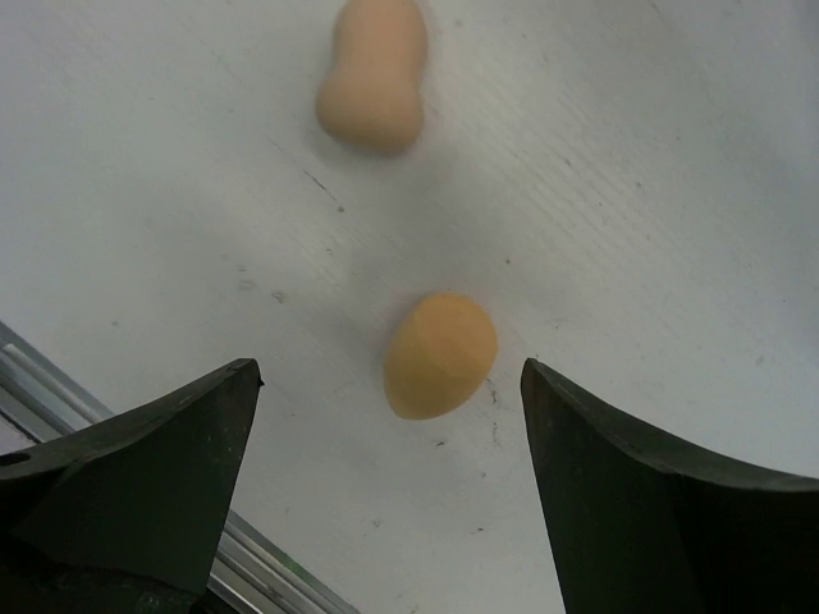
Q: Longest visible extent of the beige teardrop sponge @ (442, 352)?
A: 5.4 cm.
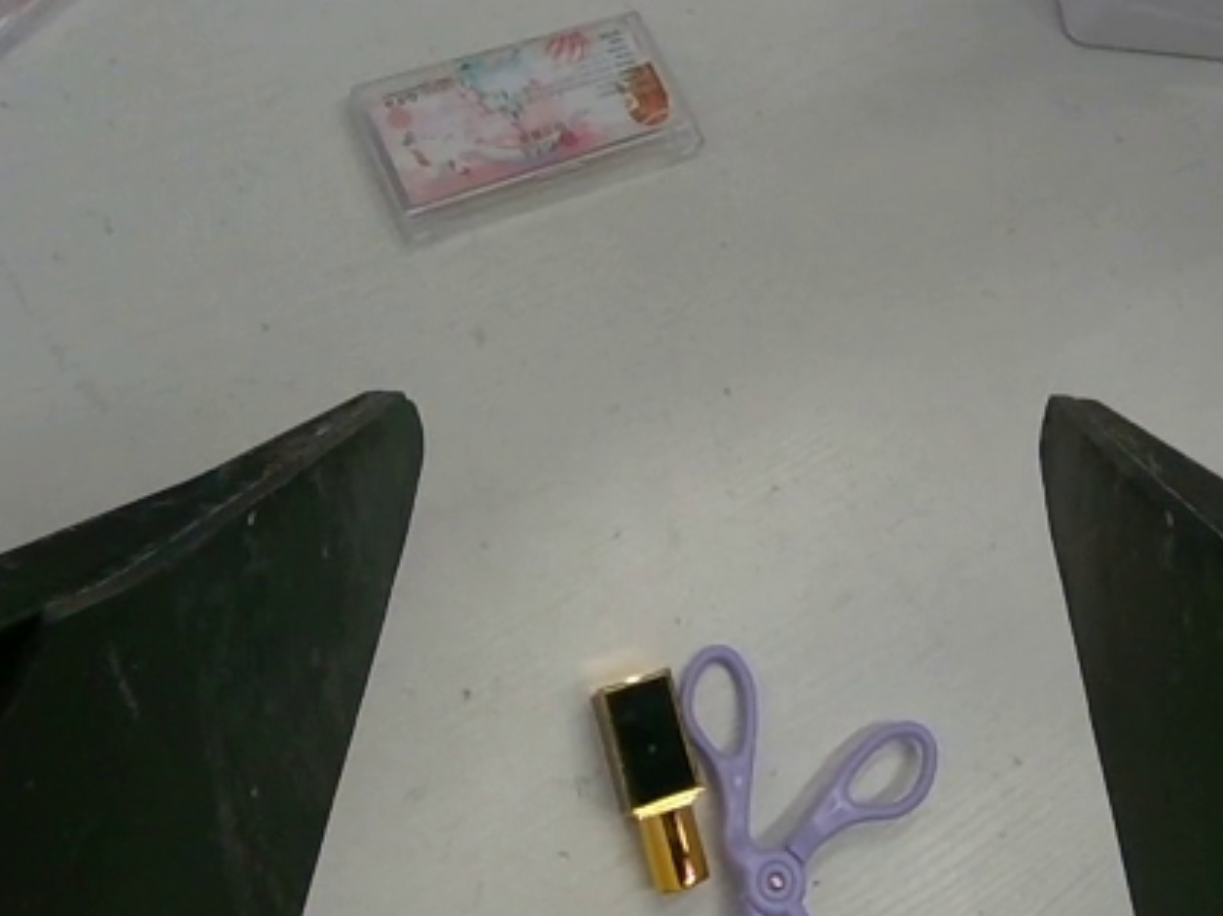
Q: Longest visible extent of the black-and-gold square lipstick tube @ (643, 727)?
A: 6.0 cm.
